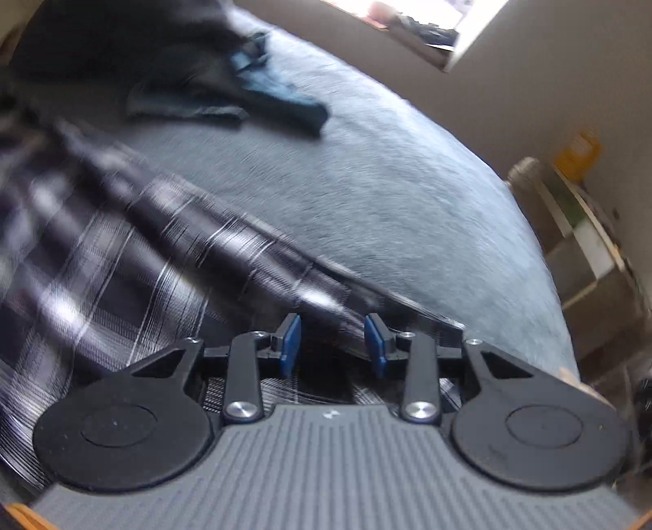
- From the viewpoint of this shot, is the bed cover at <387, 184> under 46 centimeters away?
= yes
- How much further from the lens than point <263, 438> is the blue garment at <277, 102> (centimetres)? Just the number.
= 26.9
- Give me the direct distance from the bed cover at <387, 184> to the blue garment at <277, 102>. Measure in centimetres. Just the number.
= 16.1
